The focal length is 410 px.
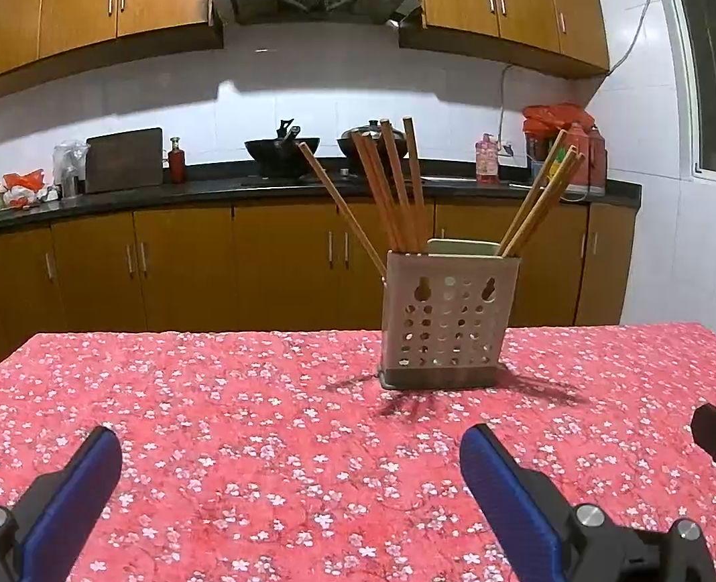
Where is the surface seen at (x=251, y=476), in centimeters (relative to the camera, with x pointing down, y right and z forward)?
(14.1, -7.7, 28.3)

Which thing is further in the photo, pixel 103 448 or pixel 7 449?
pixel 7 449

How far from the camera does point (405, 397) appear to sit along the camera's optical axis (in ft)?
1.337

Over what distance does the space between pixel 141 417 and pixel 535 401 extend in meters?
0.403

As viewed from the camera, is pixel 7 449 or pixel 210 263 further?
pixel 210 263

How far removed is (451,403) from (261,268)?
120.7cm

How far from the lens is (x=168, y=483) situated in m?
0.263

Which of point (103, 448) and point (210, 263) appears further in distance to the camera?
point (210, 263)

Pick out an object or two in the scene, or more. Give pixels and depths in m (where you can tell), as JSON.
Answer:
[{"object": "chopsticks", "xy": [387, 187]}, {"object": "holder", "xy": [448, 318], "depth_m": 0.400}, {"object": "desk", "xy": [226, 416], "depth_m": 0.356}]

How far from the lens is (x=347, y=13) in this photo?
5.471 ft

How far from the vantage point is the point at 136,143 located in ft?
5.649

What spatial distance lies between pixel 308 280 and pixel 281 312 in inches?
6.45

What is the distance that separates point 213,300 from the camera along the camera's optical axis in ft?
4.917

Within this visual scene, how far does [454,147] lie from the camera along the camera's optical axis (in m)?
2.073

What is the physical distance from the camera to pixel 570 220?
1.686 meters

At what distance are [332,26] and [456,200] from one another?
1.119 meters

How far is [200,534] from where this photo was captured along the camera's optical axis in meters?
0.221

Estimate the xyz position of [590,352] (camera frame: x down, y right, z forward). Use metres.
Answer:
(0.080, 0.336, 0.516)
